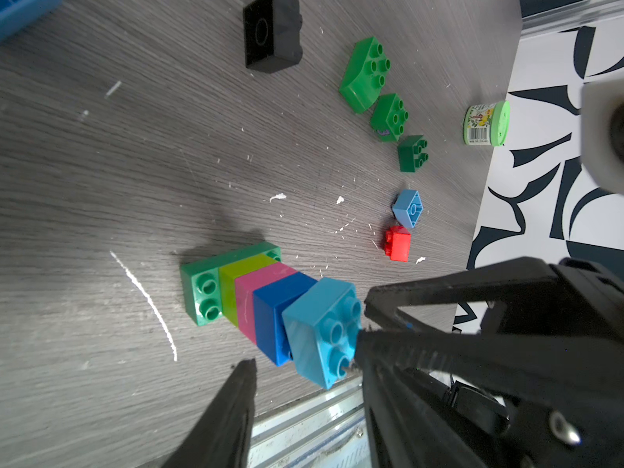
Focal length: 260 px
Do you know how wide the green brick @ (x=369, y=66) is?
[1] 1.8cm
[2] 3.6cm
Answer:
[2]
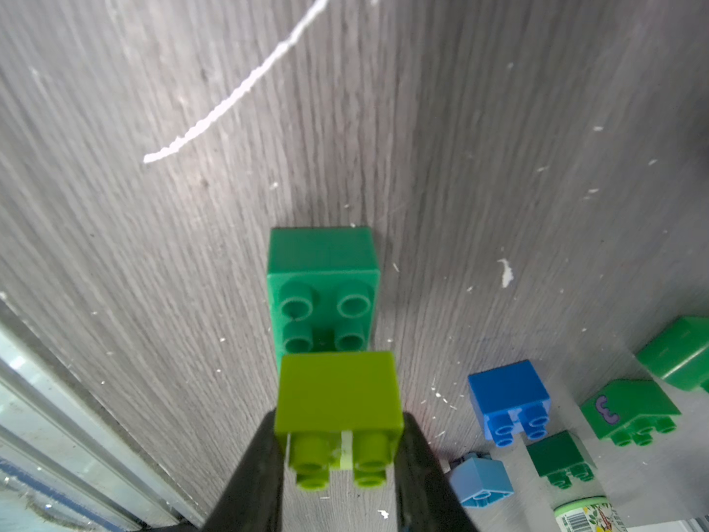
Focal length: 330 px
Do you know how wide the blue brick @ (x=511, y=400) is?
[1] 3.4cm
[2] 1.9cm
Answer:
[1]
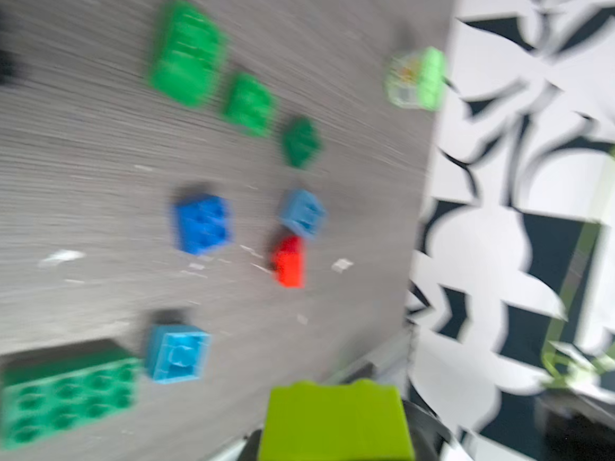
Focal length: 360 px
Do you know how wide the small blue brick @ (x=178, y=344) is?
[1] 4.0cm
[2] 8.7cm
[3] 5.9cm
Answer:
[1]
